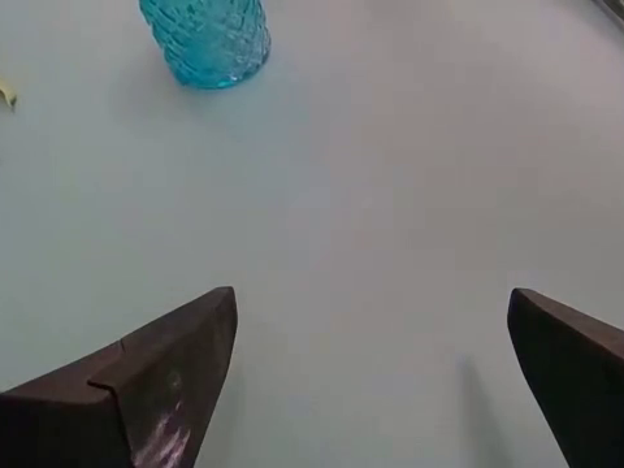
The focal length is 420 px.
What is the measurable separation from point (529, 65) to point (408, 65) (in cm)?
5.8

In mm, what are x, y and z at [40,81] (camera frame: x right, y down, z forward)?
(-145, -82, 233)

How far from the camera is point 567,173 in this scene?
165 millimetres

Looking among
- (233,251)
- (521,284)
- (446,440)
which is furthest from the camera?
(233,251)

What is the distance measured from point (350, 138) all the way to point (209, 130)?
0.219ft

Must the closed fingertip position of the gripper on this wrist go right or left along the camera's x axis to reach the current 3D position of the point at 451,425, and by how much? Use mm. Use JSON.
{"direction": "right", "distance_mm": 26}

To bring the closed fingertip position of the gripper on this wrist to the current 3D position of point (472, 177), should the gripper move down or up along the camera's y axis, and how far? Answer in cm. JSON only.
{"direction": "up", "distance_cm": 4.2}

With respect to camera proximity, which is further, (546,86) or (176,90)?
(176,90)

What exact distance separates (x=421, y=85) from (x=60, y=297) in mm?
181

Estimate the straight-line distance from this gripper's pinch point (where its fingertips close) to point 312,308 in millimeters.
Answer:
47

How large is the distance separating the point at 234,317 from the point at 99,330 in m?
0.078

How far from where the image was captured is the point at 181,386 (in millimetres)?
78

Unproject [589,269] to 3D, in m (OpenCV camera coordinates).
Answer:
(0.099, 0.013, 0.144)

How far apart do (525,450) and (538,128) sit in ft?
0.427

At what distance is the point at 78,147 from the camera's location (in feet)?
0.675

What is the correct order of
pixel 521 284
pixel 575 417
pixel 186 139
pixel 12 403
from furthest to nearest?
1. pixel 186 139
2. pixel 521 284
3. pixel 575 417
4. pixel 12 403

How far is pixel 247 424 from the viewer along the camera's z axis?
0.135 metres

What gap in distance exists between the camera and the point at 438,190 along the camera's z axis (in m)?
0.169

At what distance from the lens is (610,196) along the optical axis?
0.157 m

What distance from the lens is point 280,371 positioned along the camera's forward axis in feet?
0.466

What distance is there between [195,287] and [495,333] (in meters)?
0.109

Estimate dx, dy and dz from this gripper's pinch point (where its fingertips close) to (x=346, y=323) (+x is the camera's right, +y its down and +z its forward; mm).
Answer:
(-5, 12, 39)

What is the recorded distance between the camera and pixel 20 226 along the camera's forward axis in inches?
7.35

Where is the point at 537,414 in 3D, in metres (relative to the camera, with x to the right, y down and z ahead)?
(0.069, 0.055, 0.123)

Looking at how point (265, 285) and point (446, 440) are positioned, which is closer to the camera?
point (446, 440)

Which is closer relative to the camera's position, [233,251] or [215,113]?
[233,251]

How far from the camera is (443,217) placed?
0.162 meters
